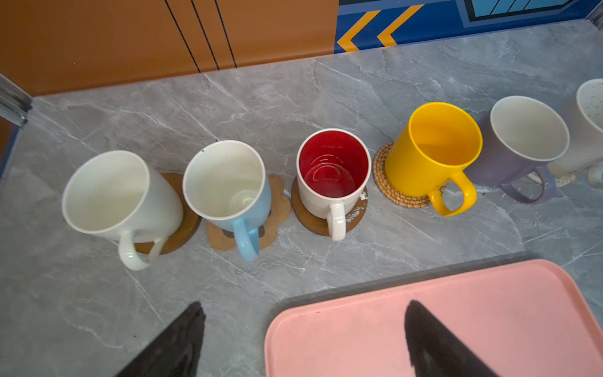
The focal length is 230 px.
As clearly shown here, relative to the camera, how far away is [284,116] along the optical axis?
40.1 cm

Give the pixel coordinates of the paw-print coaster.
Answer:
(275, 201)

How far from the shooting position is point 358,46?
1.563 ft

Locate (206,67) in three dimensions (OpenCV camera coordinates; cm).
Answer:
(-18.8, -22.7, 46.4)

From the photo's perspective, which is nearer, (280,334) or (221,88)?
(280,334)

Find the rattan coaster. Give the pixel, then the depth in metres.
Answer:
(380, 174), 0.352 metres

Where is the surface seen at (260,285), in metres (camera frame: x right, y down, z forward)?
(-0.053, 0.116, 0.306)

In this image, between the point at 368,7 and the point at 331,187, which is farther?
the point at 368,7

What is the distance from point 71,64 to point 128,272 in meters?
0.369

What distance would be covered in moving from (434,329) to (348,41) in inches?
19.94

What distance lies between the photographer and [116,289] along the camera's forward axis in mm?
309

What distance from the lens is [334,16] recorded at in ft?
1.366

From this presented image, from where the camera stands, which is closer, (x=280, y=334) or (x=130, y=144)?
(x=280, y=334)

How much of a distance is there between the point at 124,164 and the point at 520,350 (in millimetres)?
488

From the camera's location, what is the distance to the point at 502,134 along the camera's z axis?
336mm

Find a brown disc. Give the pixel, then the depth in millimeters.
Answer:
(308,219), 322 millimeters

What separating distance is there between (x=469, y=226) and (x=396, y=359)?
0.628 ft

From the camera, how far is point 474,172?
32.4 cm

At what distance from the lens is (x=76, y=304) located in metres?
0.304

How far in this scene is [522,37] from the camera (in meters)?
0.456
